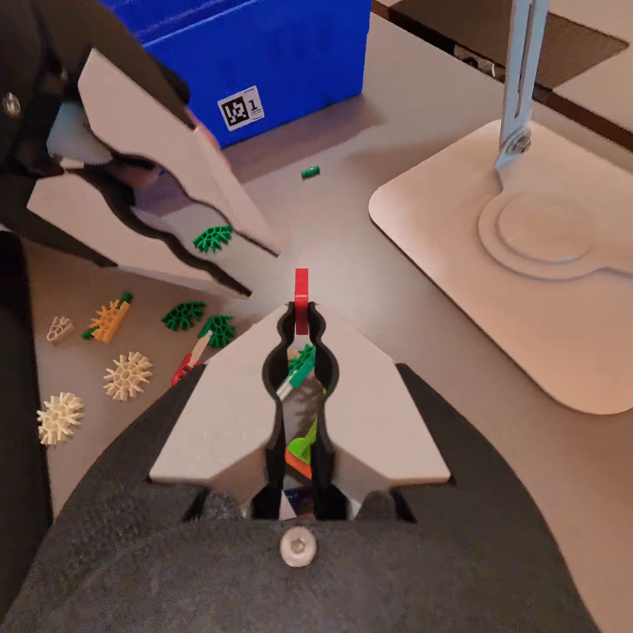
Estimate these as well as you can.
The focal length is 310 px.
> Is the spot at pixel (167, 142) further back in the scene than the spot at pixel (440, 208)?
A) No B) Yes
A
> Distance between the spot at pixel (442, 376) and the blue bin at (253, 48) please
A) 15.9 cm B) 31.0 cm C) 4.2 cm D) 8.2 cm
B
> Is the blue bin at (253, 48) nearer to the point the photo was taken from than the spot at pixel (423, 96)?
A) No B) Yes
B
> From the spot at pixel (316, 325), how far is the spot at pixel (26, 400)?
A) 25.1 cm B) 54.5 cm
A
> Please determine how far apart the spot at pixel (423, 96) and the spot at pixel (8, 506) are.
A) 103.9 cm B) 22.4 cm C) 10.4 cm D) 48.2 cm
D
